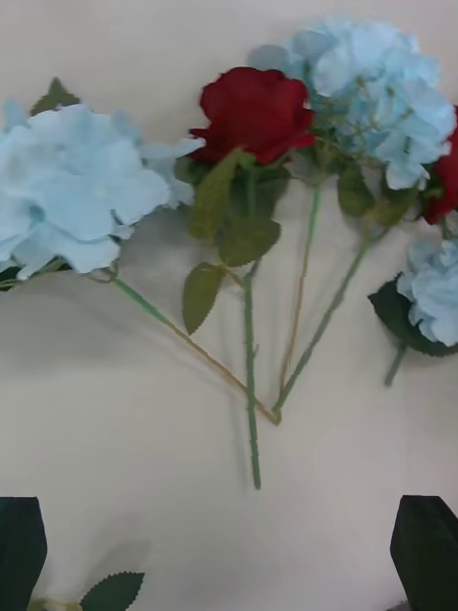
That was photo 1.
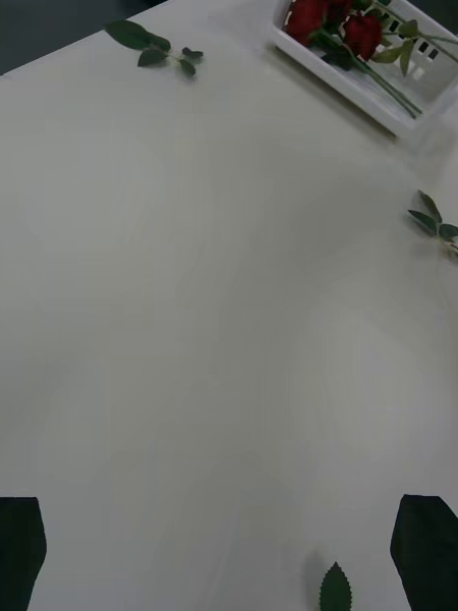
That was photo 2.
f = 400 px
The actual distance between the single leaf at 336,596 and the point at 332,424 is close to 148 millimeters.
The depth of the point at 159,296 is 416 millimeters.
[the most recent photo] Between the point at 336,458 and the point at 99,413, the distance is 232 millimeters.
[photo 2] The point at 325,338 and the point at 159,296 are 195 millimeters apart.
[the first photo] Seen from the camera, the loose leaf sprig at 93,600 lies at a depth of 268 millimeters.
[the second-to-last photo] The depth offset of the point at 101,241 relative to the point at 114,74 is -109 millimeters.
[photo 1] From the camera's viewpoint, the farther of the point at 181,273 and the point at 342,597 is the point at 342,597.
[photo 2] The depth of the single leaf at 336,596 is 317 millimeters.
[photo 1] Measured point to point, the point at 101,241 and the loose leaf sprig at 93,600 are 253 millimeters apart.
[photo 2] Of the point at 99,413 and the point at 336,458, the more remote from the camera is the point at 336,458.
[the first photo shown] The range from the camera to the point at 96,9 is 279 millimeters.
